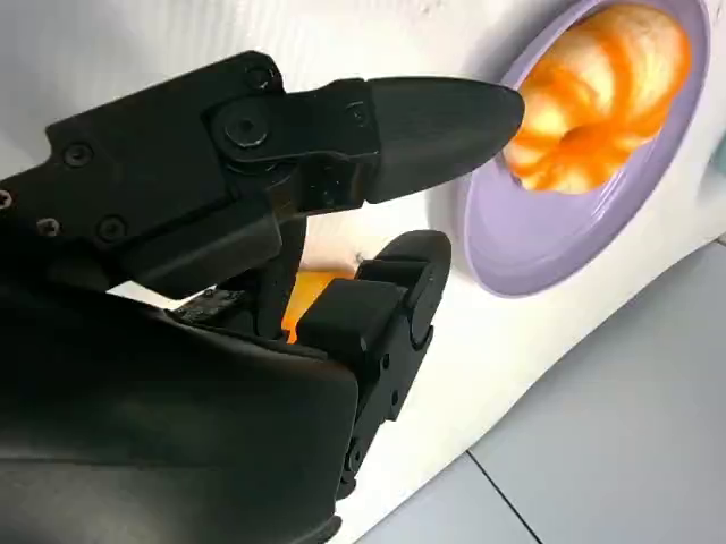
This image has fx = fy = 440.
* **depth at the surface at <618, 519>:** 42.7cm
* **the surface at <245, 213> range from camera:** 6.8cm
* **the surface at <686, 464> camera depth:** 44.7cm
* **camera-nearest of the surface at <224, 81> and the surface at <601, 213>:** the surface at <224, 81>
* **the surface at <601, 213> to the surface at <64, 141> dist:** 38.2cm
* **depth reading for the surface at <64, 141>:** 6.4cm
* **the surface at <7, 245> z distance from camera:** 6.0cm
